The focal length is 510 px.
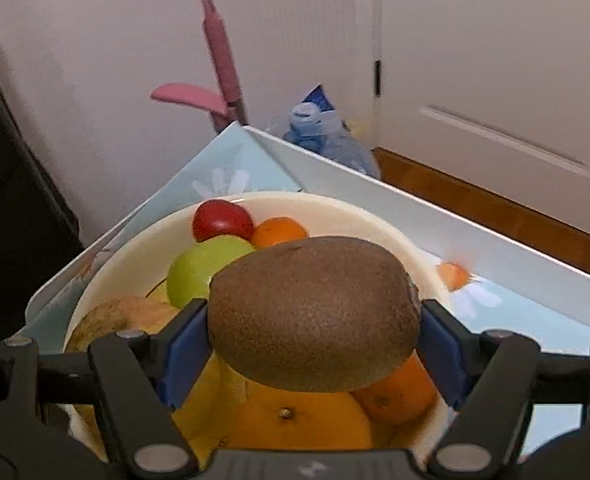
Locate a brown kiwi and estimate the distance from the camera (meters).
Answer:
(311,312), 0.124 meters

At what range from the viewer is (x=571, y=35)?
0.94 m

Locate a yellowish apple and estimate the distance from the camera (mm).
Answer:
[211,399], 220 mm

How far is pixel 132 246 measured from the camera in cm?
29.9

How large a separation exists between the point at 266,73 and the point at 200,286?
3.059ft

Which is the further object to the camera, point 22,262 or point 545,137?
point 545,137

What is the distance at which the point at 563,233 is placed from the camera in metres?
1.28

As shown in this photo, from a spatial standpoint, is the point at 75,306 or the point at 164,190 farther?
the point at 164,190

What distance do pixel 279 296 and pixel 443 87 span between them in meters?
1.26

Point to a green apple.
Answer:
(204, 270)

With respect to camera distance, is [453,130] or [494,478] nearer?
[494,478]

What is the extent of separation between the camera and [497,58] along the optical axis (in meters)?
1.10

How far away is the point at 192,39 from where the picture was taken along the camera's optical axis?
88.5 cm

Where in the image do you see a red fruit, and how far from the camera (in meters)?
(221, 219), 0.289 meters

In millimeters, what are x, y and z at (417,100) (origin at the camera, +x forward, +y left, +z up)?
(1344, -334, 378)

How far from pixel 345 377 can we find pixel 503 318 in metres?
0.19

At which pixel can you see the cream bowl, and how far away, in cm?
[139,250], 30.1 cm

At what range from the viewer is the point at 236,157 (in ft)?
1.12

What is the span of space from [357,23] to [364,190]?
109.8 centimetres

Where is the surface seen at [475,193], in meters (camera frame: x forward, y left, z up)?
(1.410, -0.516, 0.129)

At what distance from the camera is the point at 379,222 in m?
0.29

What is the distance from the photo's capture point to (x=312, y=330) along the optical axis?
0.404ft
